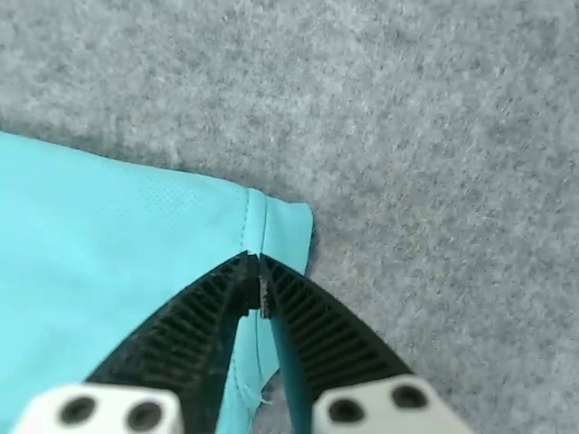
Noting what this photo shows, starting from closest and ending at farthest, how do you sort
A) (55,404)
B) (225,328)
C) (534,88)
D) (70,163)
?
1. (55,404)
2. (225,328)
3. (70,163)
4. (534,88)

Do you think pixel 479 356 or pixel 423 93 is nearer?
pixel 423 93

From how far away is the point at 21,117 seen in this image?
0.472ft

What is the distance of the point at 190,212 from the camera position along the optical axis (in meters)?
0.14

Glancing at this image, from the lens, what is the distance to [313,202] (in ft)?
0.52

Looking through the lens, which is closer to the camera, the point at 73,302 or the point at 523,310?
the point at 73,302

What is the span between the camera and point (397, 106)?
0.16m

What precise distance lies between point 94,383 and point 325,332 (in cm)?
4.9

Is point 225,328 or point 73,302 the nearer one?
point 225,328

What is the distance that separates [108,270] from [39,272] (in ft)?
0.08

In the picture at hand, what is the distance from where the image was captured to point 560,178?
0.570ft

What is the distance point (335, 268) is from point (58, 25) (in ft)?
0.43

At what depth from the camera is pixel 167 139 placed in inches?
5.89

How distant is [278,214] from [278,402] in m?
0.08

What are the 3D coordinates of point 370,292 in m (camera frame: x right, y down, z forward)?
(0.035, 0.033, 0.169)

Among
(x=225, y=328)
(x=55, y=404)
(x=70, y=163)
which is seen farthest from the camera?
(x=70, y=163)

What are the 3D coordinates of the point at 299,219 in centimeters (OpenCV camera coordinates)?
(0.6, 0.3, 15.3)

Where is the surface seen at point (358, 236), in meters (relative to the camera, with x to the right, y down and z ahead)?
(0.029, 0.010, 0.164)

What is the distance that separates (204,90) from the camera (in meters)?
0.15

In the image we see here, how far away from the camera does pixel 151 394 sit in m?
0.08

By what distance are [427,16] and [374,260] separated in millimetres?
94

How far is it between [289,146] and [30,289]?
0.11 m

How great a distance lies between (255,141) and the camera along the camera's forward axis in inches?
6.02
